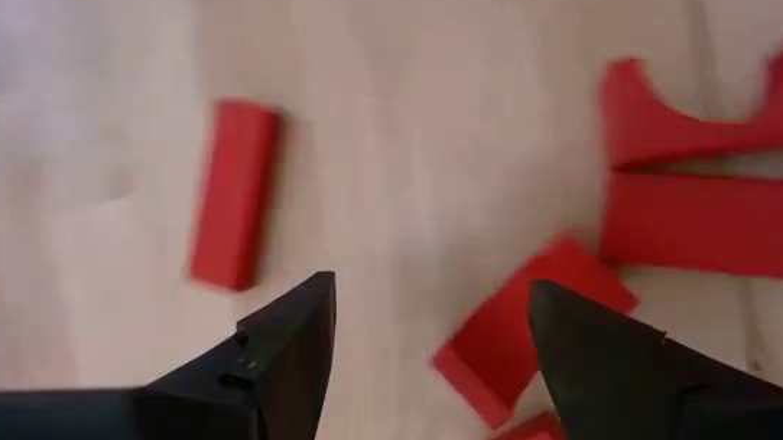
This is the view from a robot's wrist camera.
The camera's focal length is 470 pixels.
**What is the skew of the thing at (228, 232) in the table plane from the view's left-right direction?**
78 degrees

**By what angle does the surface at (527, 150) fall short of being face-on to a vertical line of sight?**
0 degrees

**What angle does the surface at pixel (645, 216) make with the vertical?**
87 degrees

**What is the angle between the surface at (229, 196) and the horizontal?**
1 degree

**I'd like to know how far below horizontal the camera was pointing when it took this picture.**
73 degrees

